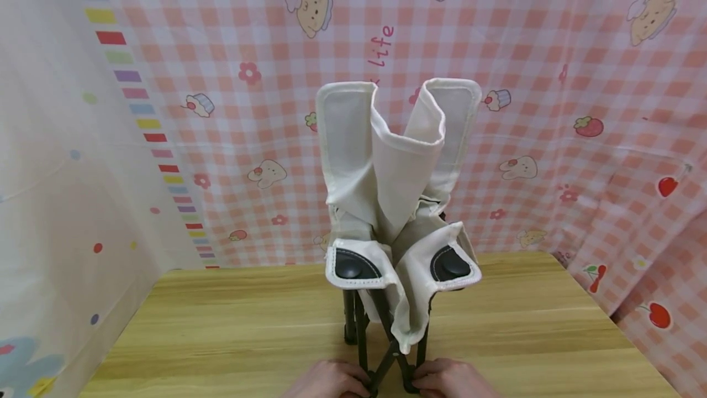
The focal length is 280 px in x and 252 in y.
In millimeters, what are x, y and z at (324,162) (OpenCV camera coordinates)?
(-36, -46, 310)

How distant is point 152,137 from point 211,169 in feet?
0.353

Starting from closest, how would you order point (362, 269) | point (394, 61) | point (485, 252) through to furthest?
point (362, 269), point (394, 61), point (485, 252)

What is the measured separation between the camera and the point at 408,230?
0.349m

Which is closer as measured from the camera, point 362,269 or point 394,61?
point 362,269

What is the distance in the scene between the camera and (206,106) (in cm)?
45.5

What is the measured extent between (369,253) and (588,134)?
0.507 m

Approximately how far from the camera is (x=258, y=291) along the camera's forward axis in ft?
2.166

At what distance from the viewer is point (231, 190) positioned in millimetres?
547

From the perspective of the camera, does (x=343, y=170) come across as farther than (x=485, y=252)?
No

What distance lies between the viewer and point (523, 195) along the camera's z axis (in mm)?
616

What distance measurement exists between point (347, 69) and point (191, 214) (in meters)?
0.463

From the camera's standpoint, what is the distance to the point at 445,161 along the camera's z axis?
30.5 cm

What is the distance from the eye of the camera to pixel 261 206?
59.2cm

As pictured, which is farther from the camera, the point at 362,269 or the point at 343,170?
the point at 343,170

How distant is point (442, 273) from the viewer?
0.844 ft

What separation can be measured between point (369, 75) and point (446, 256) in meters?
0.336

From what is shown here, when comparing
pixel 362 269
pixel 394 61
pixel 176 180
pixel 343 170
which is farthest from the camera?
pixel 176 180

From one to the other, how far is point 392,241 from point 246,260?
1.554 ft

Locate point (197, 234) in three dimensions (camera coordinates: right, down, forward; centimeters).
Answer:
(-36.6, 9.1, 63.7)

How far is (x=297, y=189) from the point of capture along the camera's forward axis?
58.9cm

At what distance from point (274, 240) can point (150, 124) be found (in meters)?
0.356

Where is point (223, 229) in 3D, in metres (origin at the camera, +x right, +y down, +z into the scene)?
(-0.295, 0.075, 0.615)
